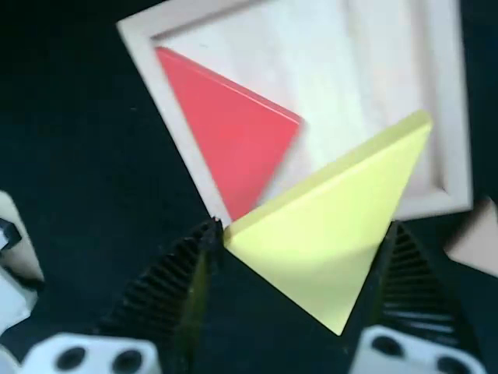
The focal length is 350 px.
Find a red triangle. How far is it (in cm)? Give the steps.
Position in the image: (226, 128)
Edge pixels: (193, 135), (268, 100)
Size in pixels = √((268 - 193)² + (135 - 100)²) = 83 px
True size ≈ 3.9 cm
Distance from the camera = focal length × true size / size in pixels = 350 × 3.9 / 83 = 16.4 cm
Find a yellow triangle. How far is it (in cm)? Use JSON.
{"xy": [331, 238], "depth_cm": 11.7}
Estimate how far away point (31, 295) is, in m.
0.233
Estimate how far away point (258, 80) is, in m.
0.156
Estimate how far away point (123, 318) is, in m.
0.087
